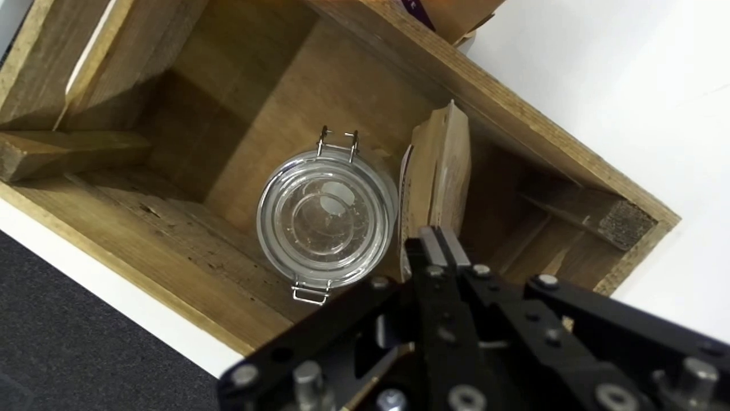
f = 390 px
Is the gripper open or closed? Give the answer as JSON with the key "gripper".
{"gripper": "closed"}
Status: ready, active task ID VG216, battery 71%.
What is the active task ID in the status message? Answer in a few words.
Task ID VG216
In three-dimensional space, how far apart are the spot at pixel (319, 67) and the spot at pixel (693, 37)?
31.3 cm
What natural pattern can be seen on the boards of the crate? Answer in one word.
Grain
Can you measure the spot at pixel (192, 87) to the box at (513, 100)?
27.7 cm
Say the depth of the box at (513, 100).
20.6 cm
Would the spot at pixel (192, 87) be more than 87 cm from the camera in this shot?
no
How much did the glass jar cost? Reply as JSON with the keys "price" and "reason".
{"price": null, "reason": "The photo can't show what the jar cost."}
